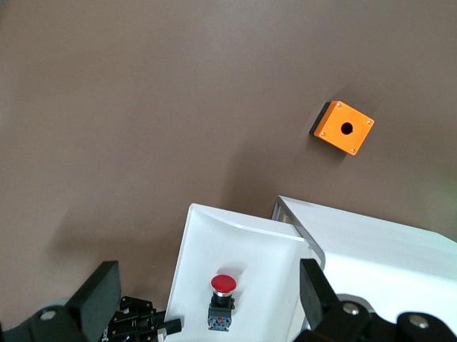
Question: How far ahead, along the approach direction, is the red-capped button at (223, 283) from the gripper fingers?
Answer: approximately 279 mm

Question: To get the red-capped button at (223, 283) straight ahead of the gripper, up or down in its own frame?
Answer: down

